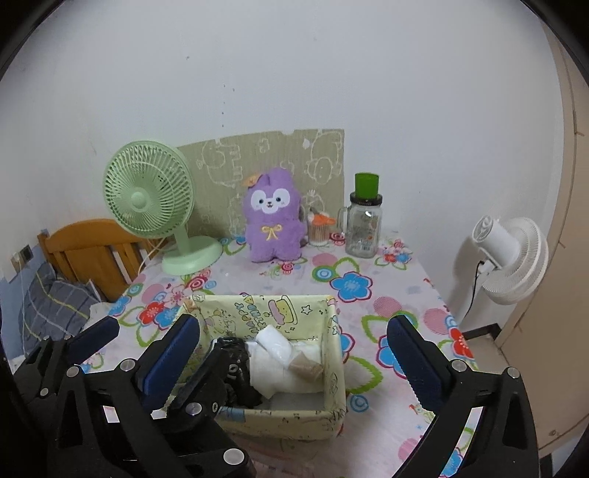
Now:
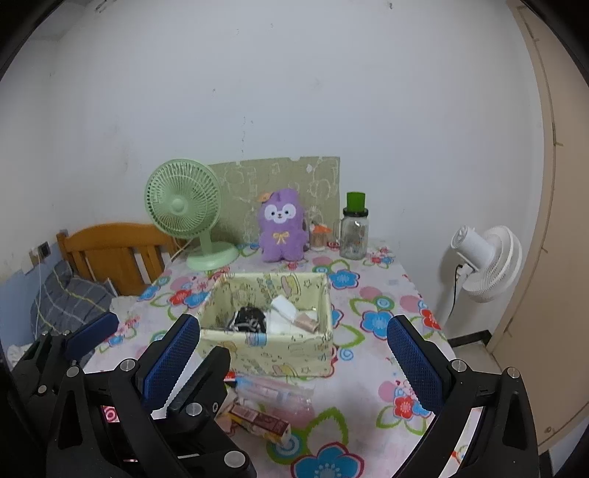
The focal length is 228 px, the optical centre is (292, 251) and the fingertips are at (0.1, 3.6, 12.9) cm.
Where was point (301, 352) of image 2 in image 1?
[298, 428]
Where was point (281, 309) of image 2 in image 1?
[270, 348]
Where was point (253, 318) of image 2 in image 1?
[233, 360]
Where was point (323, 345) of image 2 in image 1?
[331, 424]
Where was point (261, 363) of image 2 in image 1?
[243, 430]
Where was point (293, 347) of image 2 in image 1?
[285, 426]
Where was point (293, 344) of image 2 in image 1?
[286, 424]
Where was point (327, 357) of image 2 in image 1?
[334, 428]
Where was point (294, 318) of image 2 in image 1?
[288, 363]
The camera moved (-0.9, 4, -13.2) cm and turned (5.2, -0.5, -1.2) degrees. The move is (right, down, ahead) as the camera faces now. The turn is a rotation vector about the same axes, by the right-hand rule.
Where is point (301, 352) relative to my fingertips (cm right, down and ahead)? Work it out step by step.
In image 1: (298, 428)
Lens distortion: too large to triangulate
Estimated depth ≈ 27.4 cm
Right of the camera ≈ 1.1 cm
Down from the camera ≈ 13.0 cm
From the fingertips = (right, down, depth) - fingertips = (1.1, 13.0, 27.4) - (0.1, 3.6, 12.9) = (1.0, 9.4, 14.5) cm
If I closed now, would that point be between the fingertips? no
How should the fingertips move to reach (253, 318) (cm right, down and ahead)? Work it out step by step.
In image 1: (233, 360)
Lens distortion: too large to triangulate
Estimated depth ≈ 37.0 cm
Right of the camera ≈ -6.6 cm
Down from the camera ≈ 11.2 cm
From the fingertips = (right, down, depth) - fingertips = (-6.6, 11.2, 37.0) - (0.1, 3.6, 12.9) = (-6.7, 7.6, 24.1) cm
If I closed now, would that point be between the fingertips? no
